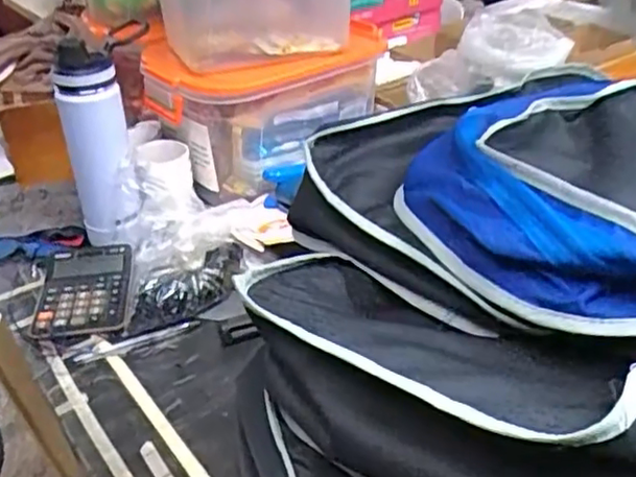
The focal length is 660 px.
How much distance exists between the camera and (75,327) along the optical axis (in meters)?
0.733

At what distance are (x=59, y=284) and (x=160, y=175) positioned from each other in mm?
189

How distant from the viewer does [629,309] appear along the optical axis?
0.421m

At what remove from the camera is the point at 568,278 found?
0.419 meters

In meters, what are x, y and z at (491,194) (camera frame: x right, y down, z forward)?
(0.127, -0.032, 0.480)

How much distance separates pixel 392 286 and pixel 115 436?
0.304m

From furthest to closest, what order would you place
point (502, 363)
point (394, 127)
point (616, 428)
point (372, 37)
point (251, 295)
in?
point (372, 37)
point (394, 127)
point (251, 295)
point (502, 363)
point (616, 428)

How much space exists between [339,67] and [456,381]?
628 millimetres

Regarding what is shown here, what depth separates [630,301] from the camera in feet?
1.375

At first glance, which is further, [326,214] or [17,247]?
[17,247]

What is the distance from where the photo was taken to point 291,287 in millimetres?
507

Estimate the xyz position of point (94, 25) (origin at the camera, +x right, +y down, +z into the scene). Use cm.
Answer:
(-37.4, -35.6, 109.7)

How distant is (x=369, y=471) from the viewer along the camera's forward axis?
43.3cm

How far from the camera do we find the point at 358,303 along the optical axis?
52.1 cm

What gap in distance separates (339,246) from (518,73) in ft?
1.493

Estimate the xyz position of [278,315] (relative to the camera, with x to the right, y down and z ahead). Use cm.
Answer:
(-2.7, 5.3, 45.3)

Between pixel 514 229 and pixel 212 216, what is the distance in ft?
1.582

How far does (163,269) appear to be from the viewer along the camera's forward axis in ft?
2.488

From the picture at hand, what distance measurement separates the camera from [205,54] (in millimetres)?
901

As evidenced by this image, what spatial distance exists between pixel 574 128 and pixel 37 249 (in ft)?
2.216

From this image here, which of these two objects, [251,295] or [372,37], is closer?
[251,295]

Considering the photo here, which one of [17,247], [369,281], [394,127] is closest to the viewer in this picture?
[369,281]
